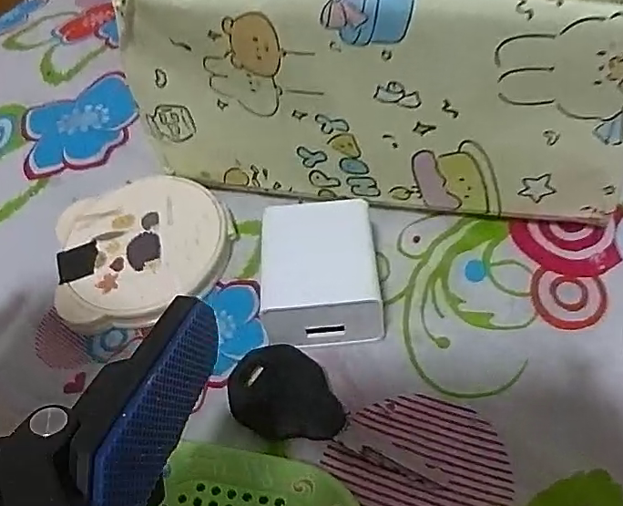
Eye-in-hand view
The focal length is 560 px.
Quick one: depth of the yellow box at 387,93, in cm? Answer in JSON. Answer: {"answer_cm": 17.9}
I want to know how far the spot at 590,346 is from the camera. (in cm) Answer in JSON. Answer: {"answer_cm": 17.6}
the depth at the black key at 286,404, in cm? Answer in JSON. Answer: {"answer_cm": 17.4}
